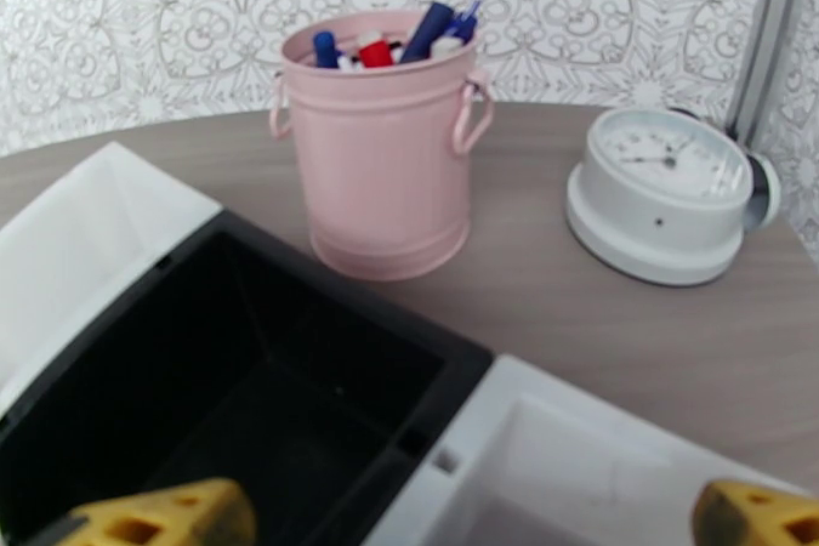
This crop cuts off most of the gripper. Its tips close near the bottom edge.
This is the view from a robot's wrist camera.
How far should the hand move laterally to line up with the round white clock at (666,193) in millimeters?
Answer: 93 to the right
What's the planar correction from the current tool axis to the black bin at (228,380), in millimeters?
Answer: 112 to the left, then 51 down
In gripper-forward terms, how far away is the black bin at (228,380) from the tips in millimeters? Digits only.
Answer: 99
